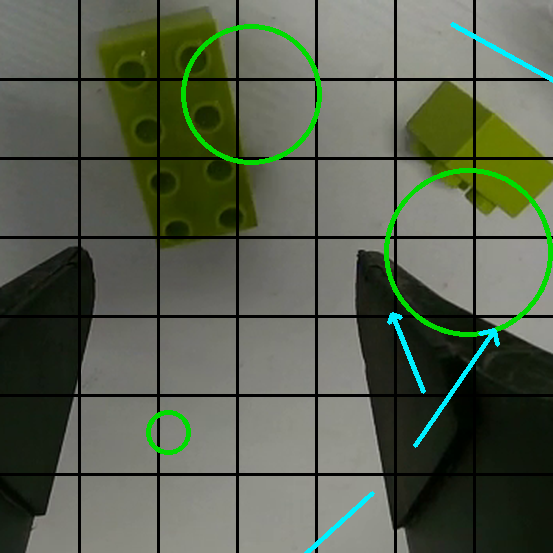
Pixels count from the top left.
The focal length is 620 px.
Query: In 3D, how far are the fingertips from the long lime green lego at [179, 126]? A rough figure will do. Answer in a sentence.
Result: The distance separating the long lime green lego at [179, 126] from the fingertips is 4 cm.
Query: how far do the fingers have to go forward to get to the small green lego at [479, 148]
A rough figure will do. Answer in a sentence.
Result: In the pointing direction, the distance still to close between the jaws and the small green lego at [479, 148] is 4 cm.
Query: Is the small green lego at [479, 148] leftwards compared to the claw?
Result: no
